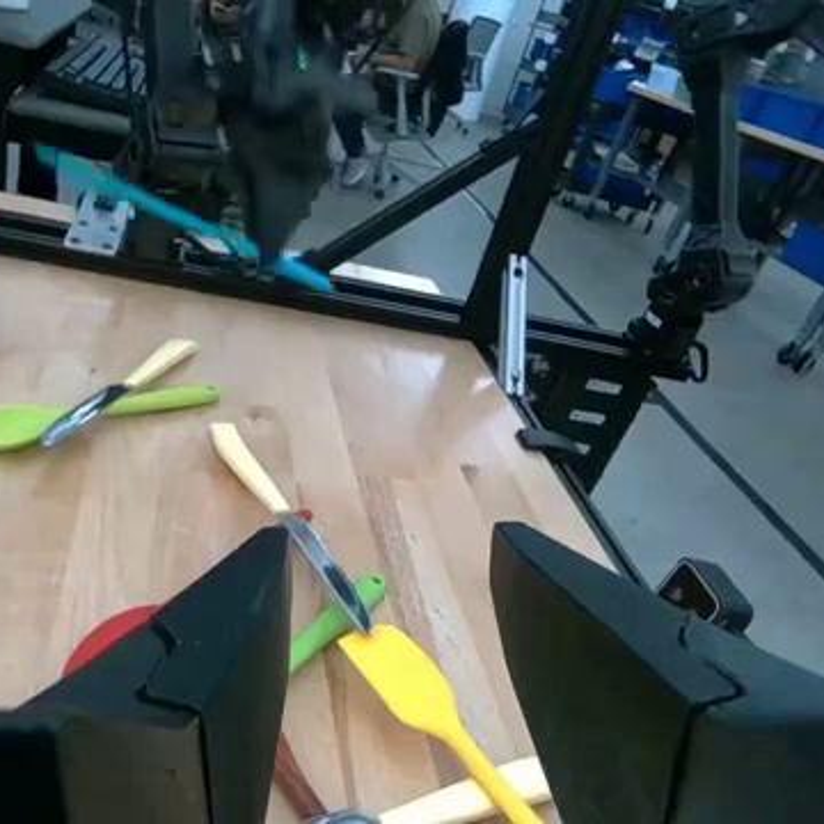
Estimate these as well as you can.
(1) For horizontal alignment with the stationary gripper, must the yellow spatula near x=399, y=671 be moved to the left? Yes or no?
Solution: yes
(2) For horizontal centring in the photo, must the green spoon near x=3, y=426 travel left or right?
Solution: right
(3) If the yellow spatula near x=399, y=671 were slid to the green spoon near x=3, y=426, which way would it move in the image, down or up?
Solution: up
